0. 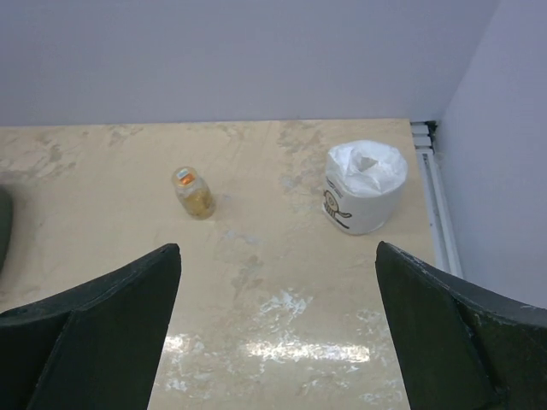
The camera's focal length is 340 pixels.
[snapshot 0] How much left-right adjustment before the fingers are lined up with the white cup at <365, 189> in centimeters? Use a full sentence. The side-to-side move that centers the gripper on the white cup at <365, 189> is 11.3 centimeters right.
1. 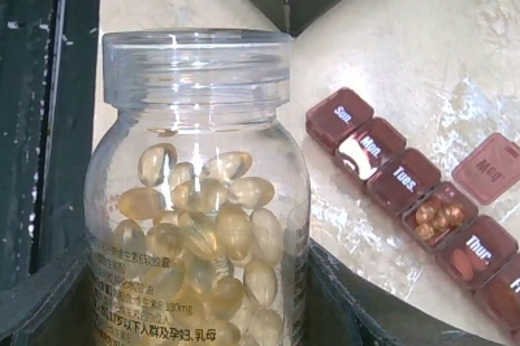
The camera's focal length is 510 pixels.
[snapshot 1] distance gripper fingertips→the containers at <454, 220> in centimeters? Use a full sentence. From the end effector fingertips to the containers at <454, 220> it is 21.0 centimeters.
